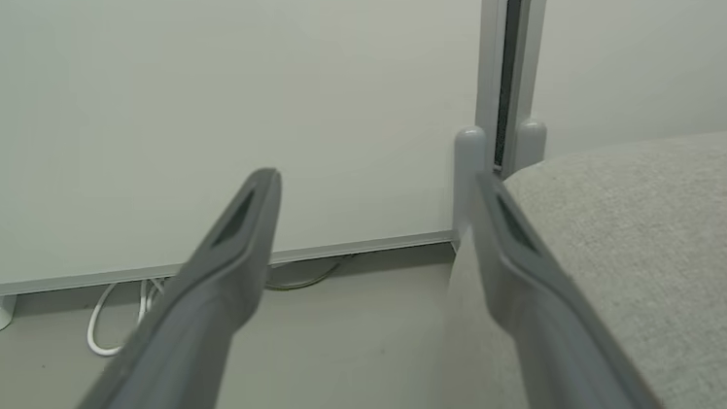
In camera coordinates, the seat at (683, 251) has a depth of 22.4cm.
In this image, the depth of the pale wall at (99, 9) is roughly 45.9cm.
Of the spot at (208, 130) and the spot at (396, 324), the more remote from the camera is the spot at (396, 324).
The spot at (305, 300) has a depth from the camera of 70.0cm.
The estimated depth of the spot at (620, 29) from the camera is 52.6cm.
